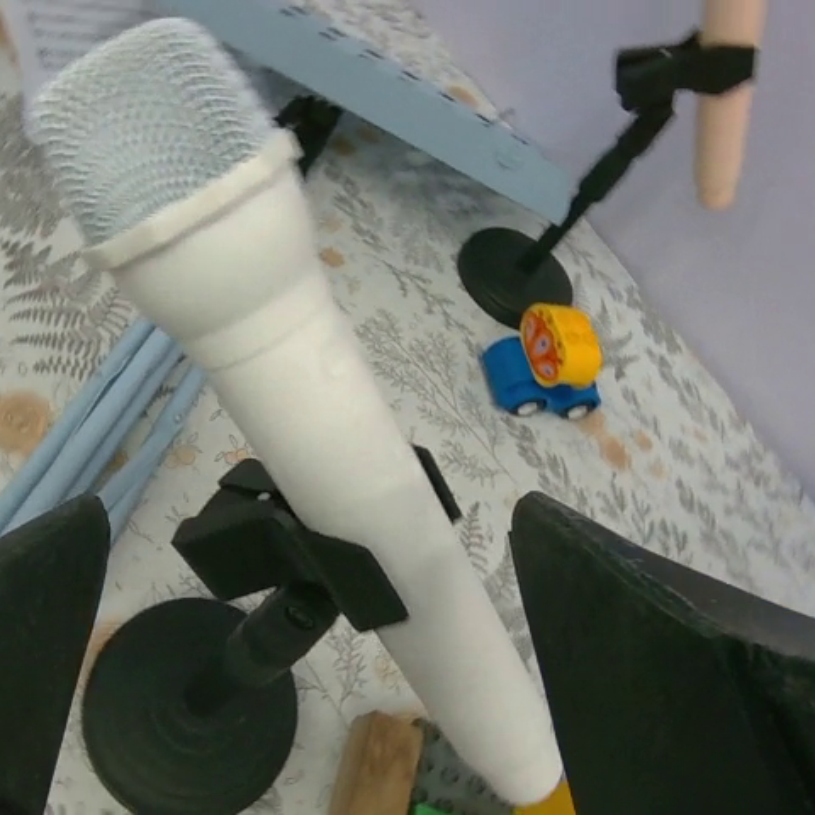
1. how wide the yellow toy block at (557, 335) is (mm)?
Approx. 52 mm.
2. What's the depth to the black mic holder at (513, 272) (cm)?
Approx. 62.8 cm.
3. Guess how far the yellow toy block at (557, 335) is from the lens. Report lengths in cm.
Approx. 51.9 cm.
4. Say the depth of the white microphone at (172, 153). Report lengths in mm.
Approx. 131 mm.
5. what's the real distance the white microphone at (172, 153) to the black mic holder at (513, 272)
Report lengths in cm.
Approx. 53.9 cm.
